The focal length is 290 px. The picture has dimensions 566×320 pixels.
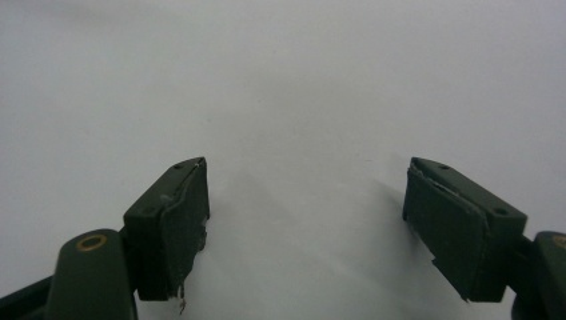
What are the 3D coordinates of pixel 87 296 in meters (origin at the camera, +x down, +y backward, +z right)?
(0.022, -0.047, -0.032)

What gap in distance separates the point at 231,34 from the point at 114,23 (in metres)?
0.066

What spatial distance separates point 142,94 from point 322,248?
0.346ft

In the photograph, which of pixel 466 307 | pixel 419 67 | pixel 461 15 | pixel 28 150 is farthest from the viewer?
pixel 461 15

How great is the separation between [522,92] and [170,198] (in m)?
0.165

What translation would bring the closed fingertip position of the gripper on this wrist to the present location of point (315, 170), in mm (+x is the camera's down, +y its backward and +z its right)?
(-2, -4, 4)

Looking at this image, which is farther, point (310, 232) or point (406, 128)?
point (406, 128)

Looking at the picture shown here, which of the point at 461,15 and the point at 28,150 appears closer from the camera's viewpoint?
the point at 28,150

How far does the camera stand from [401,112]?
13.1cm

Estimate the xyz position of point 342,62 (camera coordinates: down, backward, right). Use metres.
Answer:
(-0.050, -0.147, 0.030)

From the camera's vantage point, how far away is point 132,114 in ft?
0.420

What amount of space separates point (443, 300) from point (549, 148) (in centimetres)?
8.6

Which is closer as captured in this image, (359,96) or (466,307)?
(466,307)

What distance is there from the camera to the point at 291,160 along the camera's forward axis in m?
0.118

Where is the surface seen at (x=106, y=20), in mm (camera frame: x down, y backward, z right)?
(-78, -161, -99)

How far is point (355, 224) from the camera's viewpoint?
10.5cm

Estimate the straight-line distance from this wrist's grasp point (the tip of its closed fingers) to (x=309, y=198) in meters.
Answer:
0.008

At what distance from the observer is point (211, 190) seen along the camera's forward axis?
111 millimetres

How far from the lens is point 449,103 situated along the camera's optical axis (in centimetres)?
13.5

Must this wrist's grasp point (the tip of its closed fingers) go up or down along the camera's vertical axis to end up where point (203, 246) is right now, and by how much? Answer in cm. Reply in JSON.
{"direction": "down", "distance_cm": 2.3}

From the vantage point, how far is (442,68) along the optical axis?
5.76 inches

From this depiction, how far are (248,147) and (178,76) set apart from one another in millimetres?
54

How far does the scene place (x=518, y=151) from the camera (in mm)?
123

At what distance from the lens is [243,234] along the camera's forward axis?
0.103m

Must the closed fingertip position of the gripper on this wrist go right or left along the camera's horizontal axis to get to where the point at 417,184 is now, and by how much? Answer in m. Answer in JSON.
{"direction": "right", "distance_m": 0.031}

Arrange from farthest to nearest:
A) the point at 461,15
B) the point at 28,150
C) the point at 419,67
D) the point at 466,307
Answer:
the point at 461,15 > the point at 419,67 > the point at 28,150 > the point at 466,307

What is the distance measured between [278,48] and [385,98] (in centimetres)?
6.0
